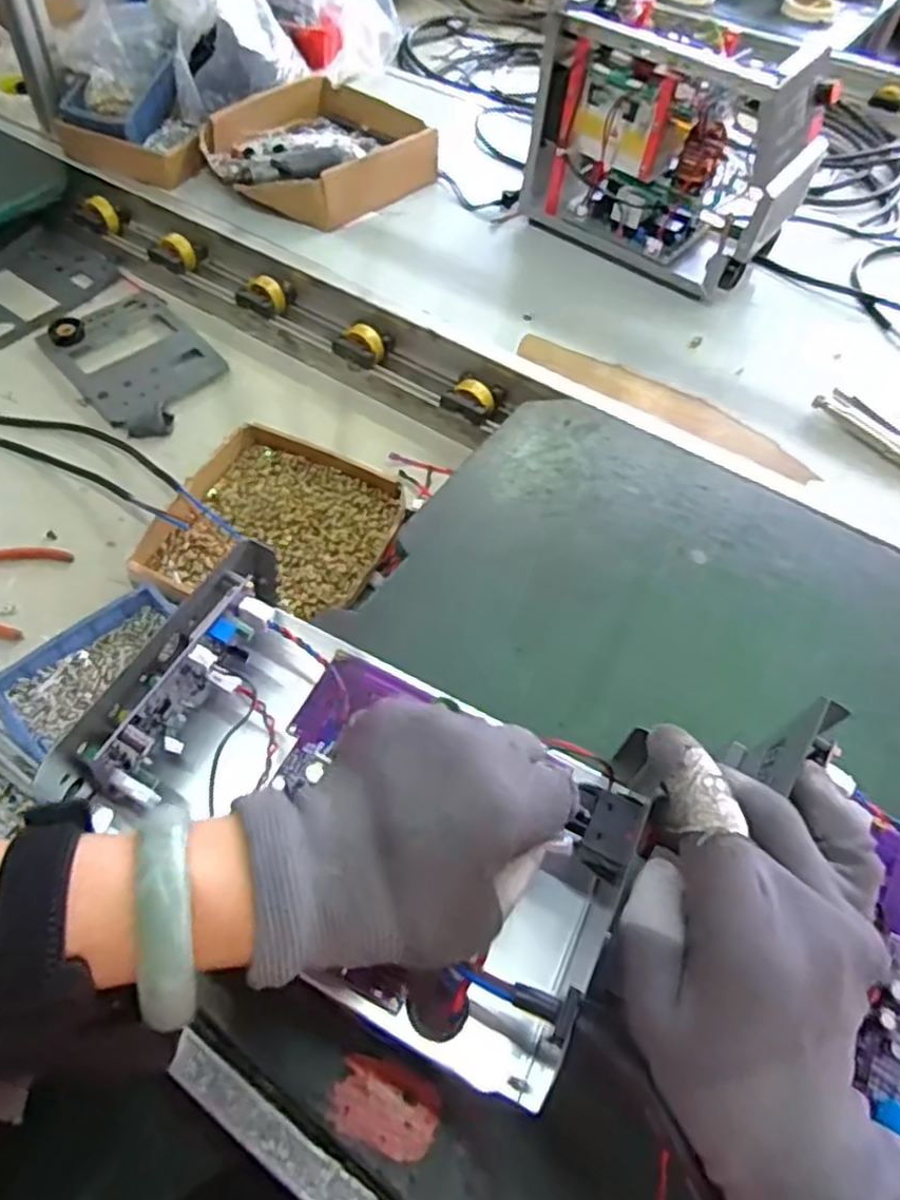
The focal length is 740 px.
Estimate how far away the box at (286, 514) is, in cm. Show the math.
Endpoints: (176, 498), (371, 577)
Physical span ≈ 20.2 cm
Span in the image = √((371 − 176)² + (577 − 498)²) = 210 px
Depth = focal length × physical span ÷ span in the image = 740 × 20.2 ÷ 210 = 71.2 cm
